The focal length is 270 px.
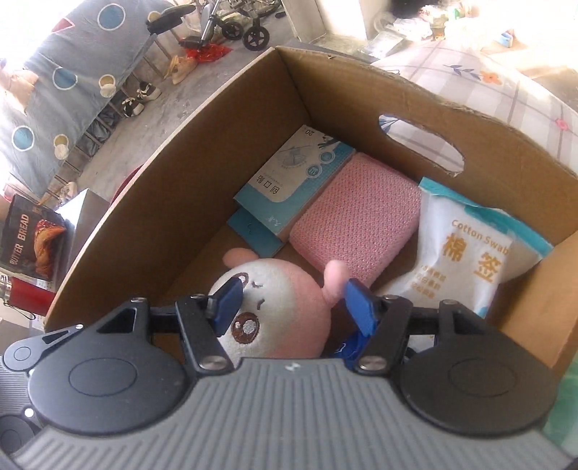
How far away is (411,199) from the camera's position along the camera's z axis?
0.204 metres

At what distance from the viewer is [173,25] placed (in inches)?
51.30

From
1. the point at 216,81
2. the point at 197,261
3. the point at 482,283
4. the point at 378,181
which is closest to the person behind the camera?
the point at 482,283

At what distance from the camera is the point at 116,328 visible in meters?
0.068

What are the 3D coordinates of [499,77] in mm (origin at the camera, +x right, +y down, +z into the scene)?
(300, -208, 266)

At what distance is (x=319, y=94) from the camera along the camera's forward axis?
22.9cm

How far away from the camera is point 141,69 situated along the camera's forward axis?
1.653m

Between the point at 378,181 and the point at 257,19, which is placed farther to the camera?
the point at 257,19

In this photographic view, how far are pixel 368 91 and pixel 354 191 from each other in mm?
85

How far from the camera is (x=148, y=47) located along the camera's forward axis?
1557mm

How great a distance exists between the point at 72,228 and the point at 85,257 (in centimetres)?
58.2

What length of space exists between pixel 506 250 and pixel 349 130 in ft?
0.558

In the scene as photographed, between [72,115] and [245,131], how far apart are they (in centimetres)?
216.4

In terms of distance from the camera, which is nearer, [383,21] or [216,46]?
[383,21]

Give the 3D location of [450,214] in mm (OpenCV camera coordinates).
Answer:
(113, -4, 172)

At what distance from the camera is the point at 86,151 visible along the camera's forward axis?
1721 millimetres

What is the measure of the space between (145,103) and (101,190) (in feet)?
2.482

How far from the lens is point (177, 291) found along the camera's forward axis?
0.264 metres

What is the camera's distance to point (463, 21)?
2.697ft

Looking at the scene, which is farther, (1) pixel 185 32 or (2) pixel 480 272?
(1) pixel 185 32

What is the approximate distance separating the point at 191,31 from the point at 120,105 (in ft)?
2.658

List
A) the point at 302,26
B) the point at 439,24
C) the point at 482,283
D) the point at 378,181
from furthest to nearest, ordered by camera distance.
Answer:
the point at 302,26
the point at 439,24
the point at 378,181
the point at 482,283

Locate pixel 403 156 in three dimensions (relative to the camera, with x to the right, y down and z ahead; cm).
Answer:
(9.3, -5.4, 21.2)
